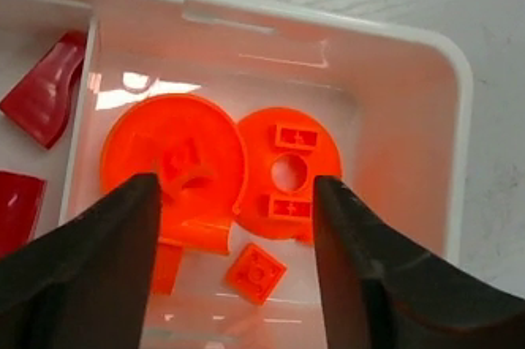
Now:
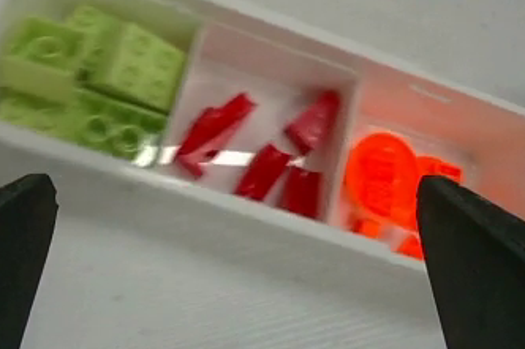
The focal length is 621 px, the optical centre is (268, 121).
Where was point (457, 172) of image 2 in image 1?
[312, 137]
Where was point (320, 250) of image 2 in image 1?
hidden
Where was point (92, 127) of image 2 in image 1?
out of view
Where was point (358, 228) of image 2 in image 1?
hidden
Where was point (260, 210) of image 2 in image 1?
out of view
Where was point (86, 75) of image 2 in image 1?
out of view
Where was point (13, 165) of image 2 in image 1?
out of view
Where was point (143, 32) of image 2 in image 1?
out of view
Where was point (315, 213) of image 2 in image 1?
hidden
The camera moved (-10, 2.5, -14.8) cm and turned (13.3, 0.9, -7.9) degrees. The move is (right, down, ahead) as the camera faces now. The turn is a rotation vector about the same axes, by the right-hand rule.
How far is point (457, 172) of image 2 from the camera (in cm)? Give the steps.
Match in image 1: (312, 137)
Lens distortion: small
Corrected for the turn = (312, 137) rotated by (-13.3, -0.9, 7.9) degrees = (291, 290)
Shift in x = 291 - 457 = -166 px
Pixels from centre = 291 - 268 = 23 px
Depth = (focal length * move right - pixels from centre * move ahead) / shift = (621 * (-10) - 23 * (-14.8)) / (-166) = (-6210 - (-340.4)) / (-166) = -5869.6 / (-166) = 35.4 cm
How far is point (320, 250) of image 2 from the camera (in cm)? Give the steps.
Match in image 1: hidden, so can't triangulate
Depth ≈ 33.9 cm
